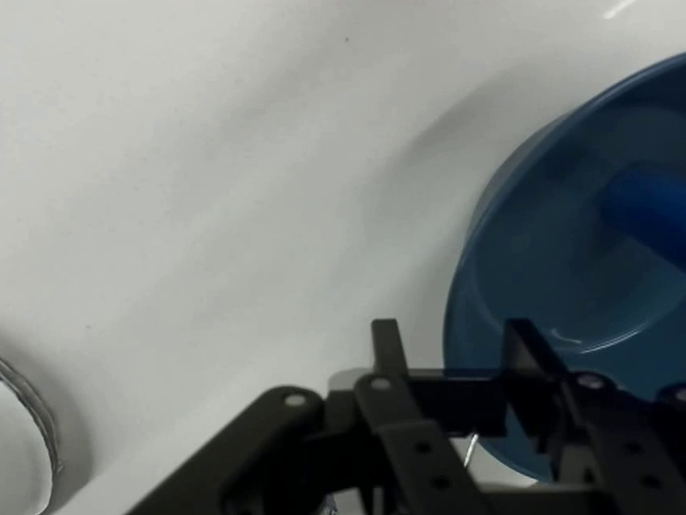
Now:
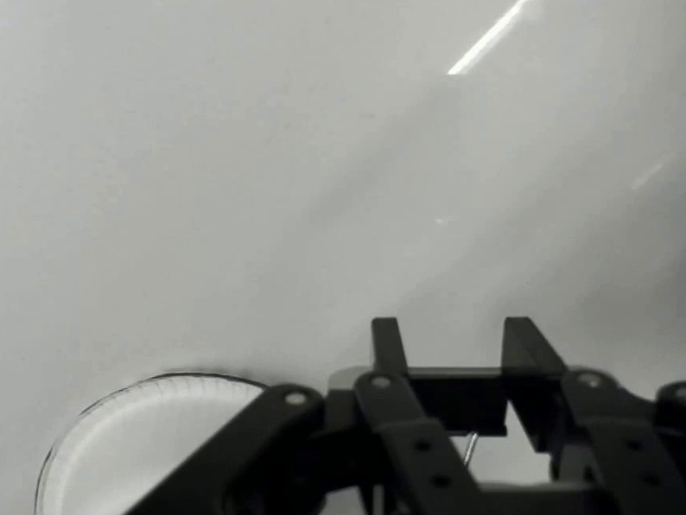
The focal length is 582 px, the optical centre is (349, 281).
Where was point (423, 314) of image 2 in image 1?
[76, 245]
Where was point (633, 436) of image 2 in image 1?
on the gripper
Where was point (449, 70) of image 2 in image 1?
out of view
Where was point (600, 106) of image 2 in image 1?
[246, 41]
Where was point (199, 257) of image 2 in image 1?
out of view
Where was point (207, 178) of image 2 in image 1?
out of view
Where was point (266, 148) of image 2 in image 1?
out of view
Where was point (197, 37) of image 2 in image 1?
out of view
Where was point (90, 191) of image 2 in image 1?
out of view
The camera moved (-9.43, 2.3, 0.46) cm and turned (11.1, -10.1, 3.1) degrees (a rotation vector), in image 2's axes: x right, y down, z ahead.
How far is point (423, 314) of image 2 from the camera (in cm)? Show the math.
In image 1: (76, 245)
Lens distortion: small
Without the rotation = (76, 245) rotated by (-11.1, 10.1, -3.1) degrees = (193, 369)
Disparity in x = 193 − 423 = -230 px
Pixels from centre = 193 − 349 = -156 px
Depth = (focal length × move right − pixels from centre × move ahead) ÷ disparity = (582 × (-9.43) − (-156) × 0.46) ÷ (-230) = (-5488.26 − (-71.76)) ÷ (-230) = -5416.5 ÷ (-230) = 23.6 cm
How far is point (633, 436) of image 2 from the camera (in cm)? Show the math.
In image 1: it moves with the camera, so can't triangulate
Estimated depth ≈ 10.0 cm
